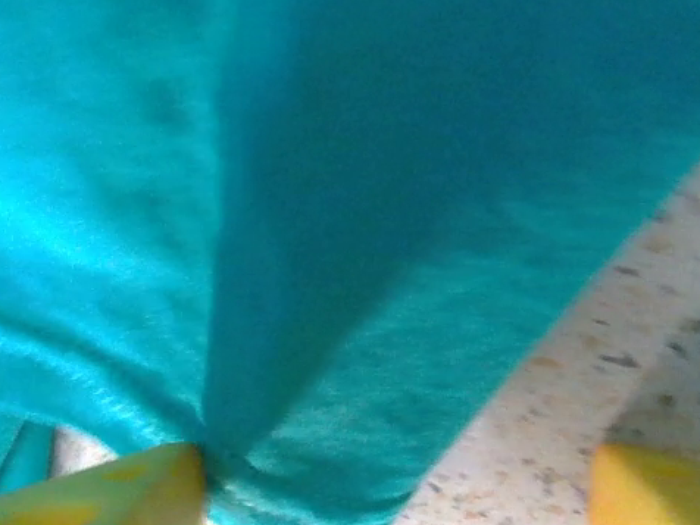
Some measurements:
[request] To get my fingers lined up with the teal shirt near column 356, row 194, which way and how far do I move sideways? Roughly is fine. Don't use digits.
[reply] Left: six millimetres.
[request] Please report the up or down distance, in the wrist camera image, between the gripper's pointing line and the teal shirt near column 356, row 194. Roughly is fine. Don't use digits.
[reply] Up: forty-two millimetres.
[request] How far ahead of the fingertips is the teal shirt near column 356, row 194, measured along the gripper's pointing direction? Roughly is fine. Don't use digits.
[reply] Fourteen millimetres.
